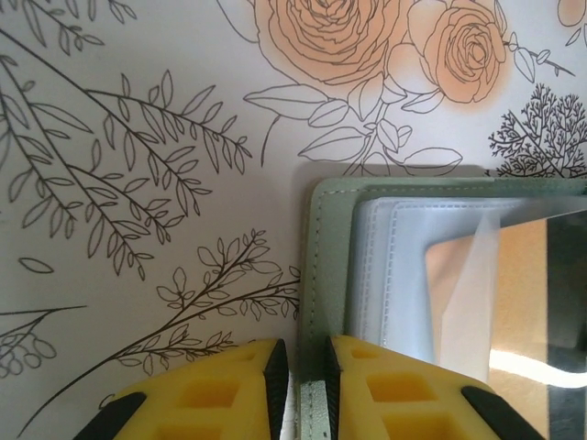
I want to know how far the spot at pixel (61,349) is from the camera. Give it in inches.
2.9 in

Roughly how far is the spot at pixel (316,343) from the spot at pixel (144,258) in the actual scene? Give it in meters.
0.048 m

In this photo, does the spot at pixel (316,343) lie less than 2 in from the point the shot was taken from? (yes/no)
no

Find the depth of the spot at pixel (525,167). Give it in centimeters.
11.3 cm

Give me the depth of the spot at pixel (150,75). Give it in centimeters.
6.9 cm

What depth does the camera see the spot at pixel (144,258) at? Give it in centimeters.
7.5 cm

